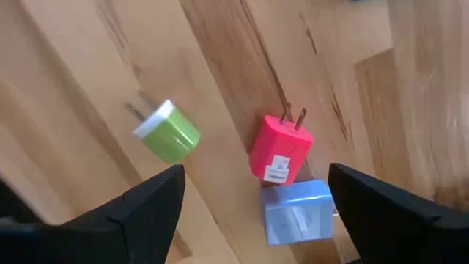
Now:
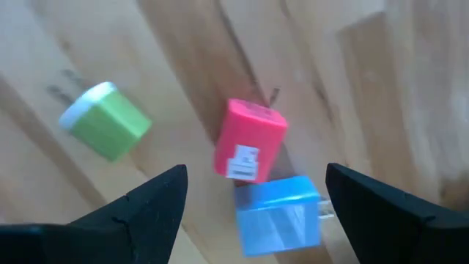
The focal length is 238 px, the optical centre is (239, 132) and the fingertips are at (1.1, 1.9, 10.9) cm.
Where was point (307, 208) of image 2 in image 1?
[322, 207]
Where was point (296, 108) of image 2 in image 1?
[318, 125]
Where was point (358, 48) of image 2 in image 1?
[370, 77]
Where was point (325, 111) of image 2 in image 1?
[340, 128]
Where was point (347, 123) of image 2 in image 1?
[358, 138]
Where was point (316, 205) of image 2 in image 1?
[331, 205]
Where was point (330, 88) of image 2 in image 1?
[345, 109]
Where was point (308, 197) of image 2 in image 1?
[323, 198]
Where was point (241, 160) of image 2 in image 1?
[277, 167]
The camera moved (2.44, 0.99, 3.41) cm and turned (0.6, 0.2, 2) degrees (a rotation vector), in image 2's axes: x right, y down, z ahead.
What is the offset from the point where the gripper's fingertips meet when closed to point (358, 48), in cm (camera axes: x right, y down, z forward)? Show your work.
Match in image 1: (370, 77)
Lens distortion: small
Corrected for the turn = (370, 77) rotated by (-0.6, -0.2, -2) degrees = (367, 75)
Disparity in y = 75 - 48 = 27 px
Pixels from centre = 75 - 132 = -57 px
Depth = (focal length · move down - pixels from centre · move ahead) / disparity = (238 · 0.99 - (-57) · 3.41) / 27 = (235.62 - (-194.37)) / 27 = 429.99 / 27 = 15.9 cm
Right of the camera ≈ 8.1 cm
Down from the camera ≈ -5.7 cm
Offset = (right, down, depth) - fingertips = (8.1, -5.7, 15.9) - (1.1, 1.9, 10.9) = (7.0, -7.6, 5.0) cm
Between the fingers? no
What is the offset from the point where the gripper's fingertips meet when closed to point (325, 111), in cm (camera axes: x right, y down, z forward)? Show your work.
Match in image 1: (340, 128)
Lens distortion: small
Corrected for the turn = (340, 128) rotated by (-0.6, -0.2, -2) degrees = (339, 127)
Disparity in y = 127 - 111 = 16 px
Pixels from centre = 127 - 132 = -5 px
Depth = (focal length · move down - pixels from centre · move ahead) / disparity = (238 · 0.99 - (-5) · 3.41) / 16 = (235.62 - (-17.05)) / 16 = 252.67 / 16 = 15.8 cm
Right of the camera = (x - centre x) · depth / focal length = (325 - 239) · 15.8 / 238 = 5.7 cm
Down from the camera = (y - centre y) · depth / focal length = (111 - 132) · 15.8 / 238 = -1.4 cm
Offset = (right, down, depth) - fingertips = (5.7, -1.4, 15.8) - (1.1, 1.9, 10.9) = (4.6, -3.3, 4.9) cm
Between the fingers? no
